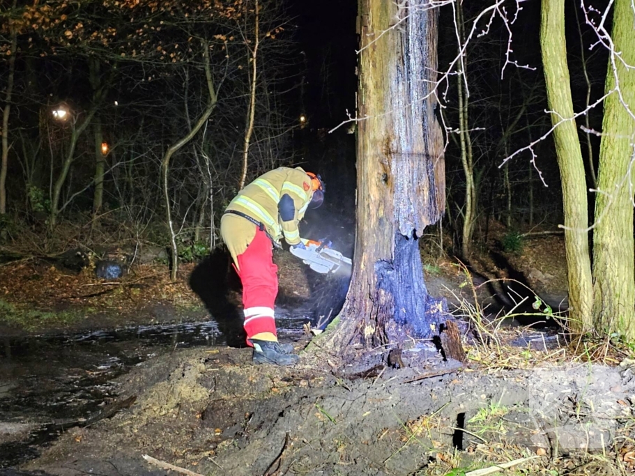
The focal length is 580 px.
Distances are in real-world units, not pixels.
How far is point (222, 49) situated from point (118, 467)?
9.69m

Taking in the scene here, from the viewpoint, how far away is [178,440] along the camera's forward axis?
4288 millimetres

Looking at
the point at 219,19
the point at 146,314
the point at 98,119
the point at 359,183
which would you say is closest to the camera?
the point at 359,183

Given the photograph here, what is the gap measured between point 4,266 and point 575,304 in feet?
33.4

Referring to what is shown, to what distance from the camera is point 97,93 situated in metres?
14.0

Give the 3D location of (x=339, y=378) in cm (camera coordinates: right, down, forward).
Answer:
(18, 114, 474)

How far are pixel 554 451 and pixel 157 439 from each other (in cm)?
274

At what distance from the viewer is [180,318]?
880 centimetres

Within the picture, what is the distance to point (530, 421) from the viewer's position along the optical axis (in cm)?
379

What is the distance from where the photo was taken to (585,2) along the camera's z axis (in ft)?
47.4

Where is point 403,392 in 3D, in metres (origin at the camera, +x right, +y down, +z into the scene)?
(0.62, 1.12, 4.23)

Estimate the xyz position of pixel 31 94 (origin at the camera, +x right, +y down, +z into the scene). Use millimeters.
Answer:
(-6883, -3460, 14236)

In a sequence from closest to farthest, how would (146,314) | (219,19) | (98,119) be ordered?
(146,314), (219,19), (98,119)

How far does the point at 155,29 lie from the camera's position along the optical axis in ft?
38.2

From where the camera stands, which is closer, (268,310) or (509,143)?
(268,310)

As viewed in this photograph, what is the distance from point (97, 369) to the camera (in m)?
6.18

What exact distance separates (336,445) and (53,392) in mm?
3057

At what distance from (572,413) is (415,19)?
11.4 feet

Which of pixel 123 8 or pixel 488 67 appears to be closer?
pixel 123 8

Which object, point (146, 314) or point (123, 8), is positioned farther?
point (123, 8)

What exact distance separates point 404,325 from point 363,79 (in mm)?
2220

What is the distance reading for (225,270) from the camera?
1130cm

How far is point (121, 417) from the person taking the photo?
15.2ft
